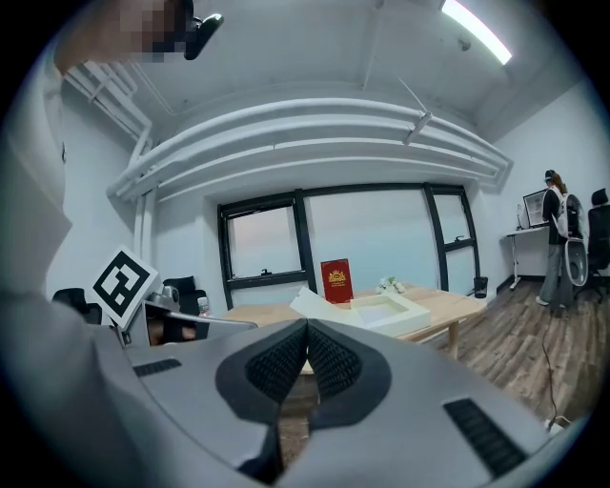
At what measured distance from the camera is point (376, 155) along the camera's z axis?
4.104 ft

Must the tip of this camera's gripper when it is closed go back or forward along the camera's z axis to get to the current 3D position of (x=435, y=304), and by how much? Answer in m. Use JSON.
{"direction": "forward", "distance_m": 0.402}

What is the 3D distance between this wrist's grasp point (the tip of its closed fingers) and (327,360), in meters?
0.040

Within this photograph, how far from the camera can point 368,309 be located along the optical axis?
0.666m

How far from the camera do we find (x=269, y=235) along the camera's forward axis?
149.9cm

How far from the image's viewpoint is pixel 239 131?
838 mm

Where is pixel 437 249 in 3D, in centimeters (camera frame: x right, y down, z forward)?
(165.0, 1.2, 145.4)

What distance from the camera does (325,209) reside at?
1.531 metres

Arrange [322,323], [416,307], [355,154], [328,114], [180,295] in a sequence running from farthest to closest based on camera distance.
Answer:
[355,154]
[180,295]
[328,114]
[416,307]
[322,323]

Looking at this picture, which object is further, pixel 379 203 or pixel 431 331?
pixel 379 203

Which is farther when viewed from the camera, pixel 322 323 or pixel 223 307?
pixel 223 307

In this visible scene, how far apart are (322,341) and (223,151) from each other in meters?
1.357

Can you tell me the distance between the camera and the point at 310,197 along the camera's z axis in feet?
5.065

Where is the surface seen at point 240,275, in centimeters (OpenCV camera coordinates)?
(-72.6, 30.2, 147.2)

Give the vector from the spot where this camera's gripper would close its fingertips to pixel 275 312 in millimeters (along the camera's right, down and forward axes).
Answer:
(-195, 357, 762)

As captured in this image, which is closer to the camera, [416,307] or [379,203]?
[416,307]

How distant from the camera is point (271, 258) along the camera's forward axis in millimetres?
1484

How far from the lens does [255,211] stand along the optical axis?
58.43 inches

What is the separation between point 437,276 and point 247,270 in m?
2.305

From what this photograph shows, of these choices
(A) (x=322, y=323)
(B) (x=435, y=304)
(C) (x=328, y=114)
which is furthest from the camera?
(C) (x=328, y=114)

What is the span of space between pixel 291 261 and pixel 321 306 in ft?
2.953

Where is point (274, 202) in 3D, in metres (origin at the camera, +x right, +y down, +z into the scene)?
(-0.354, -0.485, 1.466)

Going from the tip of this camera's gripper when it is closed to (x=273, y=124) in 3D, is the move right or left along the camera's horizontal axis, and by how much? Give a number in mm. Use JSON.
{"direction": "left", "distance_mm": 246}

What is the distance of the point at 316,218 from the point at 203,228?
113.7 centimetres

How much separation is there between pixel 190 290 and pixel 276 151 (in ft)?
4.784

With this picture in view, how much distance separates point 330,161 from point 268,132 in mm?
629

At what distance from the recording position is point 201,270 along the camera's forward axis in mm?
1129
